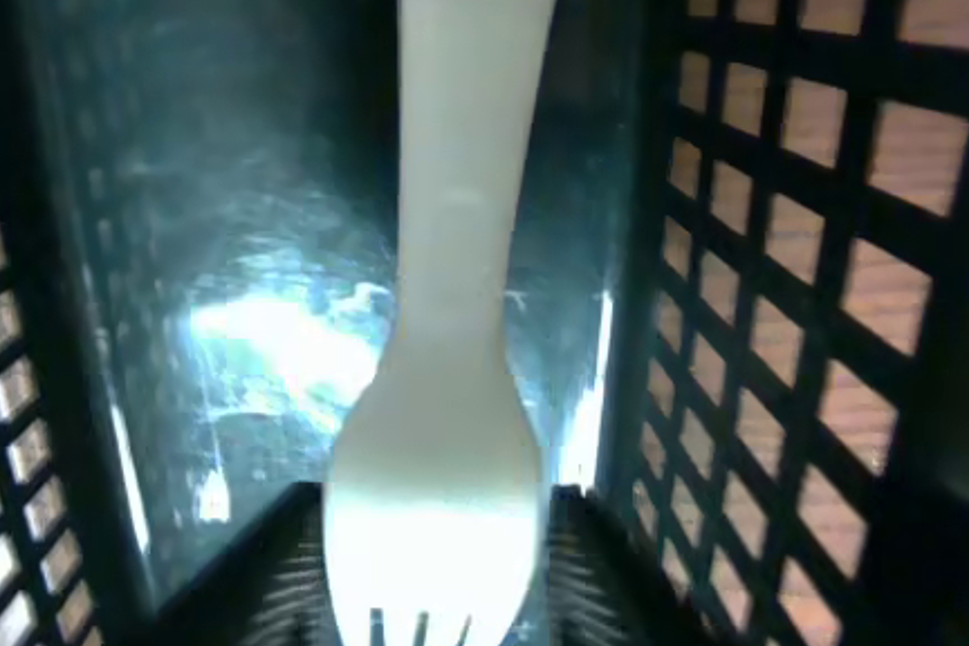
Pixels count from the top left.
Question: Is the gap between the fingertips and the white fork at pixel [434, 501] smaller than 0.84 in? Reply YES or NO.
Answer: YES

